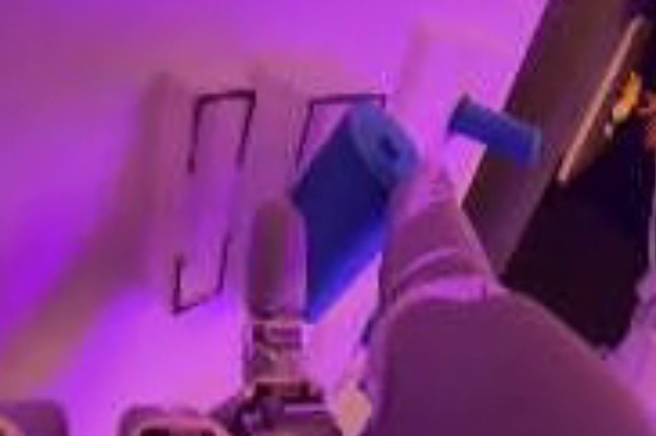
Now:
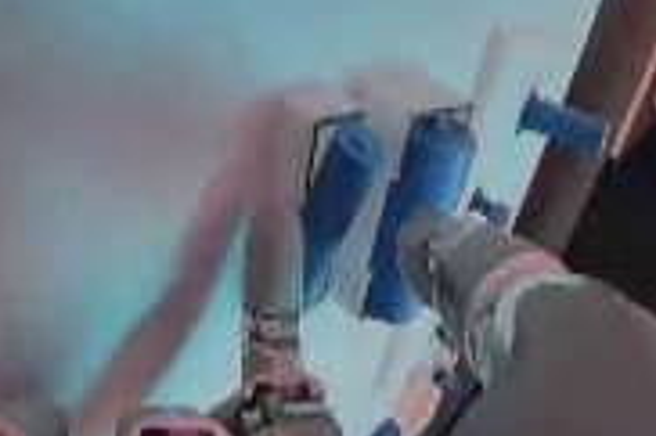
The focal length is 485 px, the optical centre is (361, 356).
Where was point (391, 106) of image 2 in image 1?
[286, 88]
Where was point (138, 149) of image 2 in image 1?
[6, 117]
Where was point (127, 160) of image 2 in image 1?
out of view
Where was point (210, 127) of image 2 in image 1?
[86, 99]
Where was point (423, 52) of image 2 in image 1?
[336, 38]
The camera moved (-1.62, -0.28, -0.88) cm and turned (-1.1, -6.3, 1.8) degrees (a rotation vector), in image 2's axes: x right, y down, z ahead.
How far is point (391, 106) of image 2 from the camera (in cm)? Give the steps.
Match in image 1: (286, 88)
Lens distortion: too large to triangulate
Estimated depth ≈ 13.0 cm
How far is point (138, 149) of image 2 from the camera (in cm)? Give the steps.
Match in image 1: (6, 117)
Lens distortion: too large to triangulate
Estimated depth ≈ 9.2 cm
